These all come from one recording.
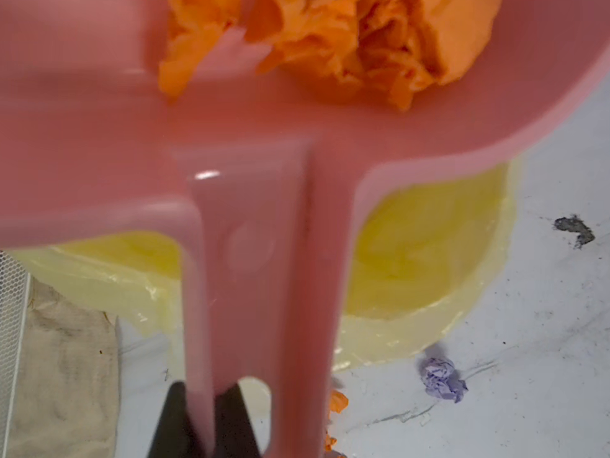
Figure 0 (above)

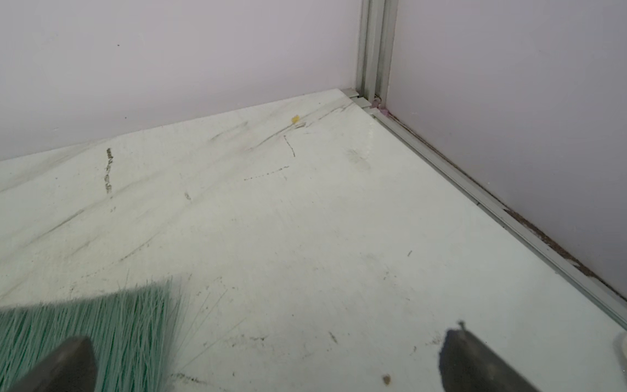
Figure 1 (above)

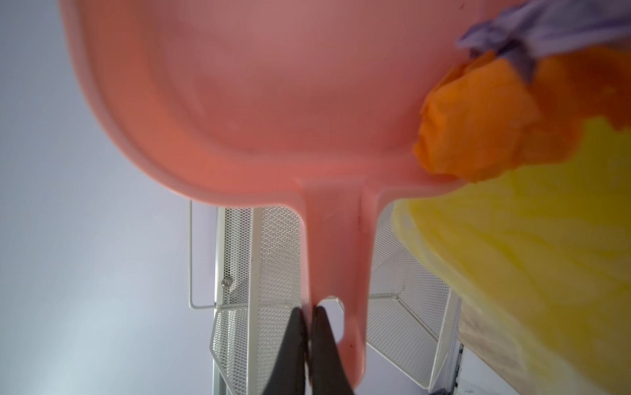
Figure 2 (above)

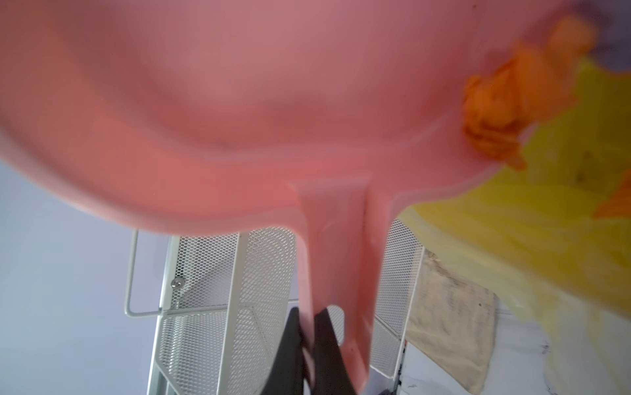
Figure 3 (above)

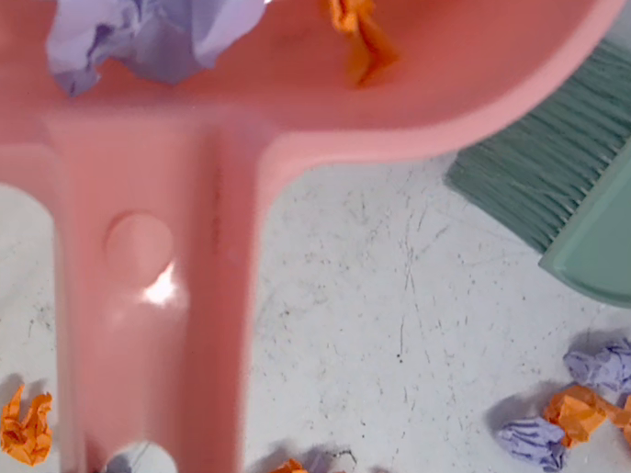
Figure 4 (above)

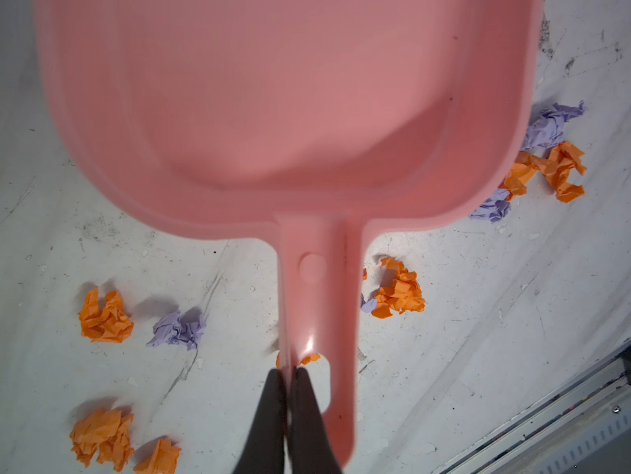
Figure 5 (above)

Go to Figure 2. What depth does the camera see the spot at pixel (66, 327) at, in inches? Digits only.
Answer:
11.6
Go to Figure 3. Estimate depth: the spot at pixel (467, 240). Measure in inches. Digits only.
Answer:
4.1
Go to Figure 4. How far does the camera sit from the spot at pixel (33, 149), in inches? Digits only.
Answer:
2.8
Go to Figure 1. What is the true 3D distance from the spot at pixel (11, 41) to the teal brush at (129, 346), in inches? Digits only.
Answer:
11.7
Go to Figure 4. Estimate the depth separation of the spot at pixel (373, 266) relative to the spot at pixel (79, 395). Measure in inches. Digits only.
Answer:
14.0
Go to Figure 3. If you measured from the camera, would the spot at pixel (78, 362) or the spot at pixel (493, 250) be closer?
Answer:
spot at pixel (493, 250)
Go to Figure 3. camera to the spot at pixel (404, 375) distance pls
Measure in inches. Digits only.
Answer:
16.2
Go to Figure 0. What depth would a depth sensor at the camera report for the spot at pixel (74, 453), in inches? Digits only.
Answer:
15.6
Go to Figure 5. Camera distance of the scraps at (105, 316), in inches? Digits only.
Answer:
7.1
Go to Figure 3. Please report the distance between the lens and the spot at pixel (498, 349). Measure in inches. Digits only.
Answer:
11.7
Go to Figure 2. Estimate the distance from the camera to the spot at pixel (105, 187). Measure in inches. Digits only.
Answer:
10.7
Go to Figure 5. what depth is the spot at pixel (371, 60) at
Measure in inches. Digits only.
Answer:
4.5
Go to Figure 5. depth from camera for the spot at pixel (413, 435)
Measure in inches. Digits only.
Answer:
11.8
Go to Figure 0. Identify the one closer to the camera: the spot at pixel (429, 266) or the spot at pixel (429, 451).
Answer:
spot at pixel (429, 266)
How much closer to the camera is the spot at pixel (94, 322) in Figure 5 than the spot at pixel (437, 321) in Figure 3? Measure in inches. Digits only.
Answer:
7.4
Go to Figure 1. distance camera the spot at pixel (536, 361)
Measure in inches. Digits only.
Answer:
9.0
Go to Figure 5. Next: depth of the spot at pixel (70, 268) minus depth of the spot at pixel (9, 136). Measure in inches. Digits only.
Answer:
1.1
